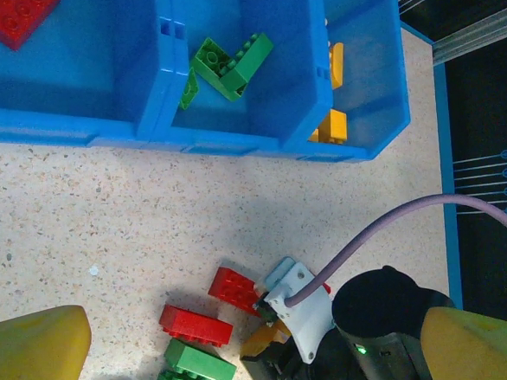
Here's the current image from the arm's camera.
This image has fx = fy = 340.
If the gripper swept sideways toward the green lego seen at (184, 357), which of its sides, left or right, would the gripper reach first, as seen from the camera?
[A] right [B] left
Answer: A
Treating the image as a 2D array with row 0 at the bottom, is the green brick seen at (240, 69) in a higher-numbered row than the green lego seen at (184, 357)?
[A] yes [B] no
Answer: A
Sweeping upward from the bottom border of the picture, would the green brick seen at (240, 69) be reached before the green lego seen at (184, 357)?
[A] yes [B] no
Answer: B
